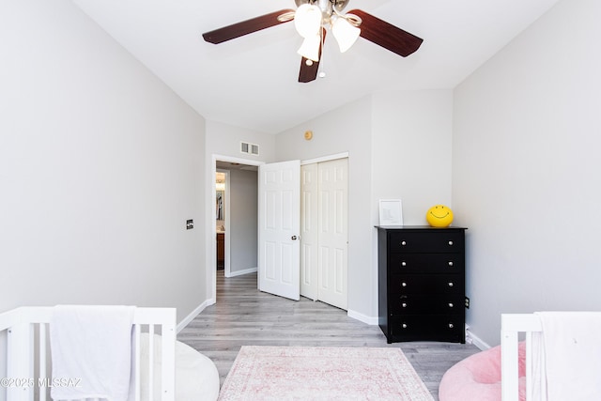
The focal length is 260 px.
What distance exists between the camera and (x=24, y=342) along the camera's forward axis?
3.75 feet

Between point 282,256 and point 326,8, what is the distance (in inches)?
123

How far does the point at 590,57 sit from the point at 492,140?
0.84m

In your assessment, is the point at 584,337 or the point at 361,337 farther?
the point at 361,337

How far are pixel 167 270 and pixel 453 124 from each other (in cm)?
336

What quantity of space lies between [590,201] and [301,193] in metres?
2.97

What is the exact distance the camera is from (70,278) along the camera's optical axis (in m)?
1.50

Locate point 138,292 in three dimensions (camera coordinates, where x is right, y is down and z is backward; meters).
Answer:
(-1.30, 0.74, -2.11)

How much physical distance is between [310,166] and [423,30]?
2211mm

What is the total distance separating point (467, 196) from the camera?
8.60ft

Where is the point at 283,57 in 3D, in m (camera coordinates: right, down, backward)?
(-0.14, -1.16, -2.14)

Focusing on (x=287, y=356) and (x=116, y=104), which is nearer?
(x=116, y=104)

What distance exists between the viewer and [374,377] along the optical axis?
2.01 meters

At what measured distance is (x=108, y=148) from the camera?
1808mm

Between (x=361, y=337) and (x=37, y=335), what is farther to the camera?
(x=361, y=337)

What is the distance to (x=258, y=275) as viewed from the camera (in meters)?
4.11

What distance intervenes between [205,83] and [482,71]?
2.59 meters

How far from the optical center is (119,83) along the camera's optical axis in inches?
75.7

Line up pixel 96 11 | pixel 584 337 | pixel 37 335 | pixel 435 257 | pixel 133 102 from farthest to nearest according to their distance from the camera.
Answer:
pixel 435 257 > pixel 133 102 > pixel 96 11 > pixel 37 335 > pixel 584 337

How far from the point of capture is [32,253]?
1287 millimetres

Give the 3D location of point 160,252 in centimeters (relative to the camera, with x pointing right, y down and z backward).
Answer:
(-131, 48, -245)

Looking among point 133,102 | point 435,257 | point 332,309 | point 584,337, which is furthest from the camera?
point 332,309

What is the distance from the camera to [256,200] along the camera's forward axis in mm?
5375
